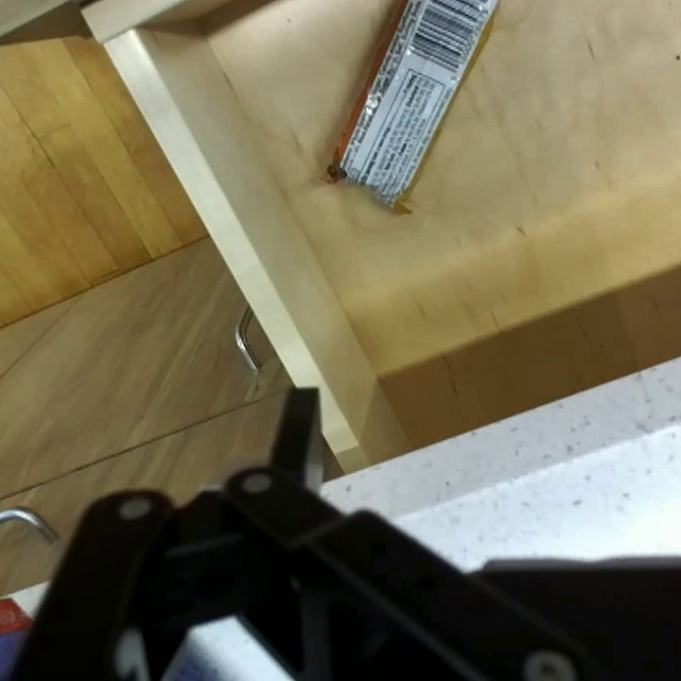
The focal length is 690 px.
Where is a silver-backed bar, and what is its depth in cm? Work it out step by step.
Pixel: (417, 102)
Edge pixels: (370, 74), (448, 107)
Span in the image = √((448 − 370)² + (107 − 74)²) = 85 px
Real span ≈ 3.8 cm
Depth = focal length × real span ÷ span in the image = 690 × 3.8 ÷ 85 = 30.8 cm
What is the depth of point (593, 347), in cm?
38.3
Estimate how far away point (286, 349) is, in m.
0.29
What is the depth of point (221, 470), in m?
0.40
